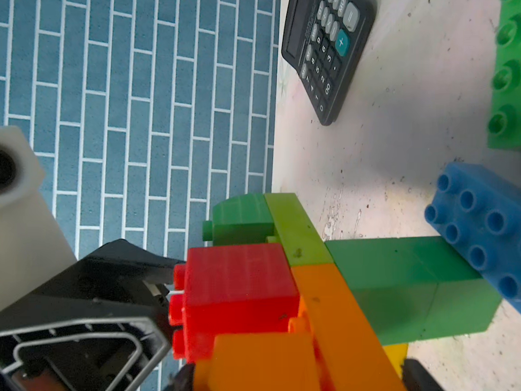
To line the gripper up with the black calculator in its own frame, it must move 10.4 cm up.
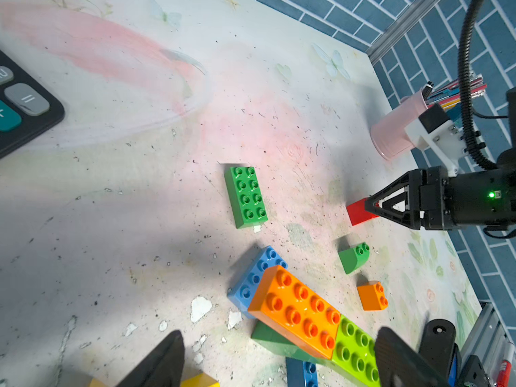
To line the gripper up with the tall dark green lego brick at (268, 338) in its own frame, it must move 10.5 cm down.
